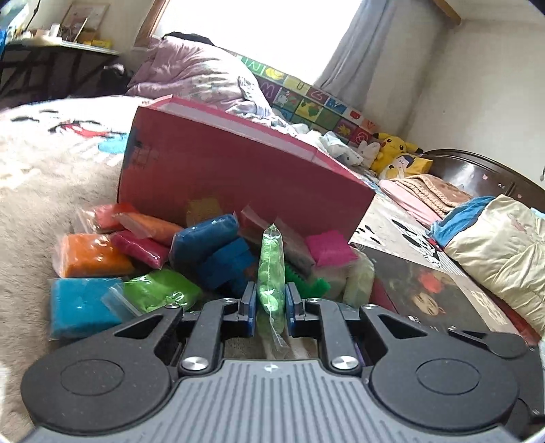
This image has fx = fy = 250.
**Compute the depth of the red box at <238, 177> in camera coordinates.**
0.236 m

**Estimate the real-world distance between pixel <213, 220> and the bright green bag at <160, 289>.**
0.064 m

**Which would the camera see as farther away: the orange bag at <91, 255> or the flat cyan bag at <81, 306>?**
the orange bag

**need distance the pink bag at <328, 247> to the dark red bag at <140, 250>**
0.181 m

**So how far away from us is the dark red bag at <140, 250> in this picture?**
0.154 m

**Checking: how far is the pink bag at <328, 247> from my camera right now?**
0.260 m

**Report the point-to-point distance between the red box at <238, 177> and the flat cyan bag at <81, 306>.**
0.174 m

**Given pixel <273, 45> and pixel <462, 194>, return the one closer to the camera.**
pixel <462, 194>

